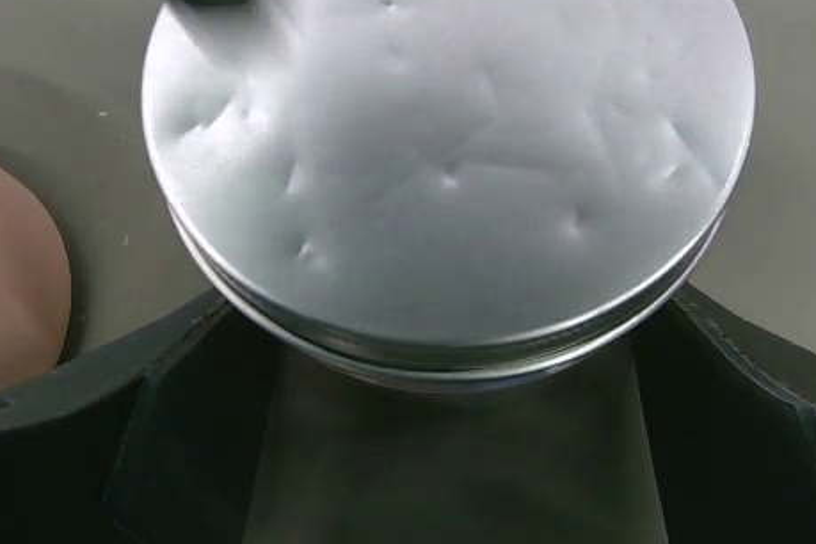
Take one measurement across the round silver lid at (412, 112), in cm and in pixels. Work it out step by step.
Physical size ≈ 7.8 cm
Endpoints: (159, 179), (741, 25)
Apparent size = sqrt((741 - 159)^2 + (179 - 25)^2) = 602 px
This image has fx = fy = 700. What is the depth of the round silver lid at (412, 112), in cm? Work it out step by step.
Depth = focal length * physical size / apparent size = 700 * 7.8 / 602 = 9.1 cm
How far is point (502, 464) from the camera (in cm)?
13.9
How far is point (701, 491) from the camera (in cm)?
10.3
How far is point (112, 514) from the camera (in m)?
0.076
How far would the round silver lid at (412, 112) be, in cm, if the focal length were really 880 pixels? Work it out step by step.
Depth = focal length * physical size / apparent size = 880 * 7.8 / 602 = 11.4 cm
